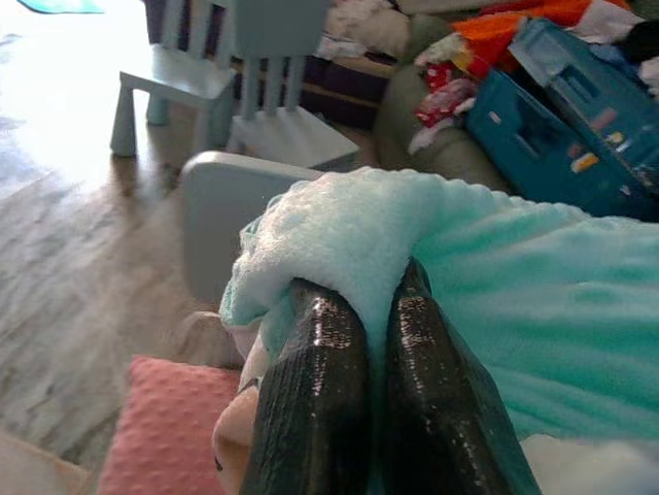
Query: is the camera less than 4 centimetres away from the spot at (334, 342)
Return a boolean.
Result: false
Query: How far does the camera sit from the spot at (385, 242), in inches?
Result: 3.2 inches from the camera.
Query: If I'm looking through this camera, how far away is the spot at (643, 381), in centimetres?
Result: Approximately 9.9 centimetres.
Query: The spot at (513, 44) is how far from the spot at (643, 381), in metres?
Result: About 1.225 metres apart.
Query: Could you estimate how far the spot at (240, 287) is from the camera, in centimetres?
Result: Looks like 9.7 centimetres.
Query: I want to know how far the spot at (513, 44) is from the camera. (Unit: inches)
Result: 43.5 inches or so.
